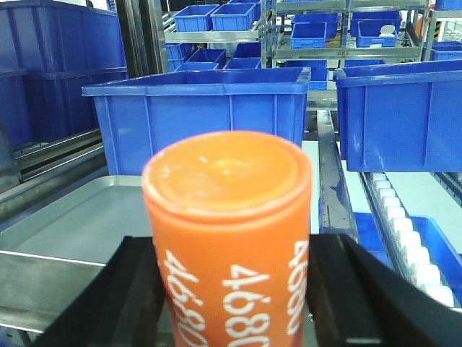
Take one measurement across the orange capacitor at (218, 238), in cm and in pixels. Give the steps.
Actual size ~ 3.9 cm
Edges: (153, 238), (308, 238)
Size in pixels = 308 - 153 = 155 px
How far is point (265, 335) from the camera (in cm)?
9.3
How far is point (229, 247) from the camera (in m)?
0.08
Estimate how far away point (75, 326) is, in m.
0.07
